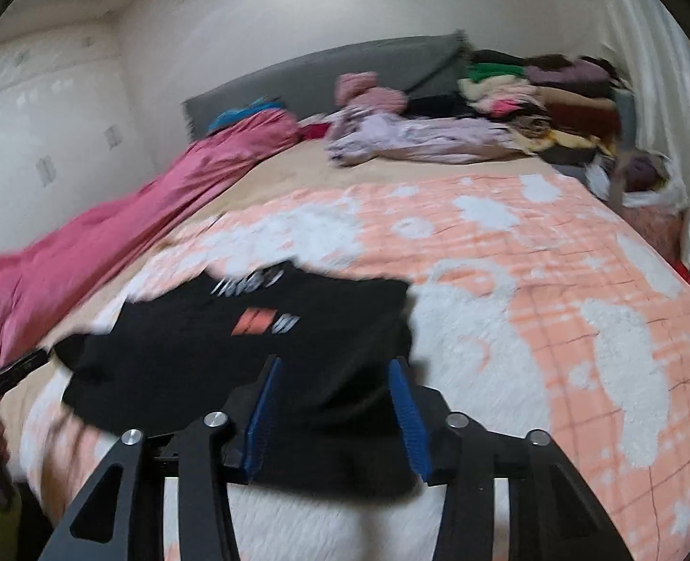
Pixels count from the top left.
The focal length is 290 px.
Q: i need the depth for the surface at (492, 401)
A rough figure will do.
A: 17 centimetres.
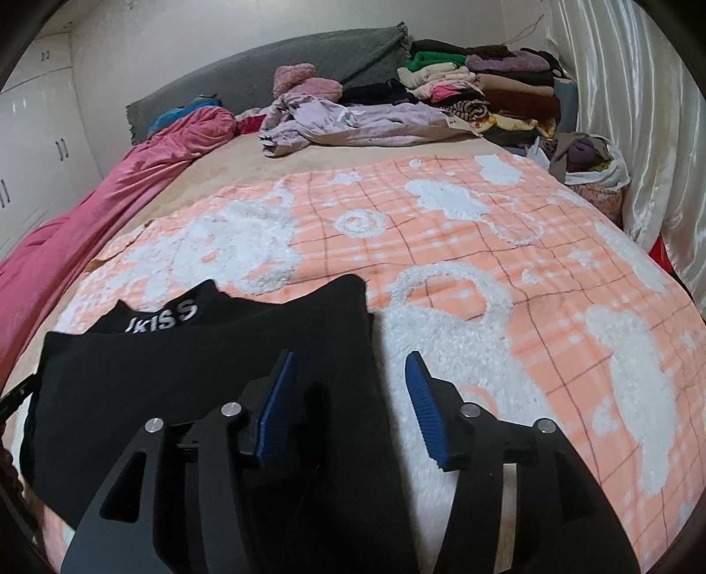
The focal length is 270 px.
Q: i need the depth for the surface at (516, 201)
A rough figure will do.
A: 31 centimetres.
